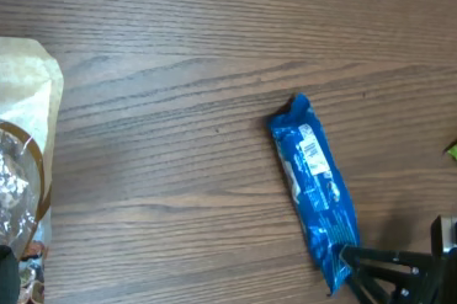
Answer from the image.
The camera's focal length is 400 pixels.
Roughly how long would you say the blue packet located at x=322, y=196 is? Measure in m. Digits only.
0.178
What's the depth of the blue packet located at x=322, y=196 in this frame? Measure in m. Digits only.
0.373
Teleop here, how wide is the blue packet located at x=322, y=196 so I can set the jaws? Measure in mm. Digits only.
49
